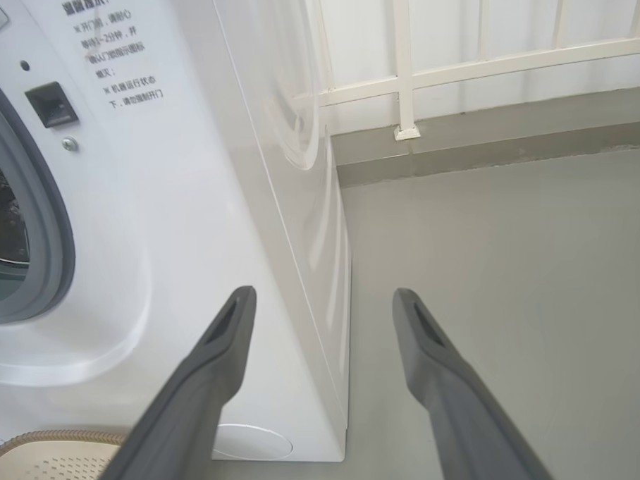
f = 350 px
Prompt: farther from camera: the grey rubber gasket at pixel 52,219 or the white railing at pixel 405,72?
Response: The white railing.

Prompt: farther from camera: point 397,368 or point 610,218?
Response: Point 610,218.

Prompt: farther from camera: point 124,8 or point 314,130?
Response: Point 314,130.

